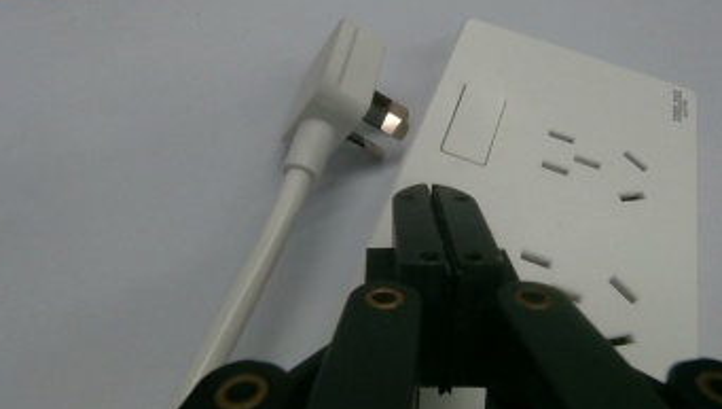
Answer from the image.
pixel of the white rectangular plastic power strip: <587, 157>
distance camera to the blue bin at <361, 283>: Not found
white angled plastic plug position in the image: <341, 77>
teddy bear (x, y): Not found
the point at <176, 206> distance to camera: 147 mm
